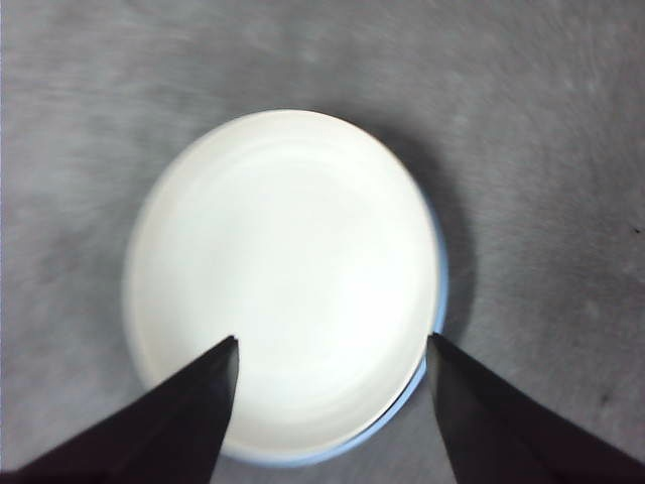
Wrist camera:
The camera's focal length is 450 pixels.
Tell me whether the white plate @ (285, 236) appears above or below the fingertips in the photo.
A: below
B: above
B
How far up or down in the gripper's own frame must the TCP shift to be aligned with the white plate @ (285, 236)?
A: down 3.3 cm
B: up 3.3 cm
A
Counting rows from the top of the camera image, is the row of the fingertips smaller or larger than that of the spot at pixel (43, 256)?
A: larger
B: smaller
A
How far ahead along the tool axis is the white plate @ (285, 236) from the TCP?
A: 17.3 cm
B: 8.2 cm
A
